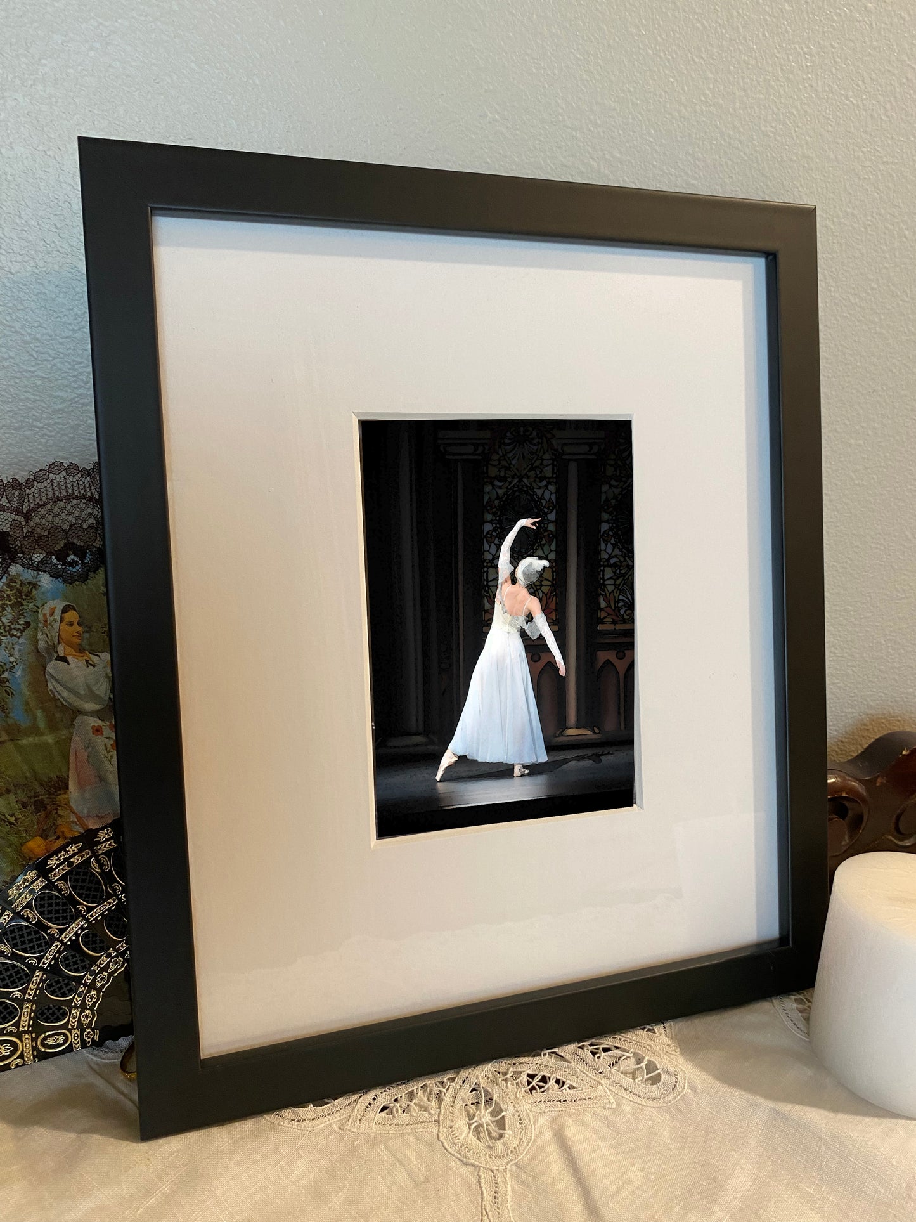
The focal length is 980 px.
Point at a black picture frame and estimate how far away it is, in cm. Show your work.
Pixel: (153, 607)
Edge pixels: (409, 1077), (416, 175)
Apparent span = sqrt((416 - 409)^2 + (1077 - 175)^2) = 902 px
Physical span: about 38.6 cm
Depth = focal length * physical span / apparent span = 980 * 38.6 / 902 = 41.9 cm
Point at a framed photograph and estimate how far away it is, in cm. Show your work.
Pixel: (447, 609)
Edge pixels: (447, 176), (454, 1063)
Apparent span = sqrt((454 - 447)^2 + (1063 - 176)^2) = 887 px
Physical span: about 39.9 cm
Depth = focal length * physical span / apparent span = 980 * 39.9 / 887 = 44.1 cm
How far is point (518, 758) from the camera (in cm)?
45.7
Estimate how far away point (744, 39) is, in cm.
53.5
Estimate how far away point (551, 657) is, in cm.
45.7
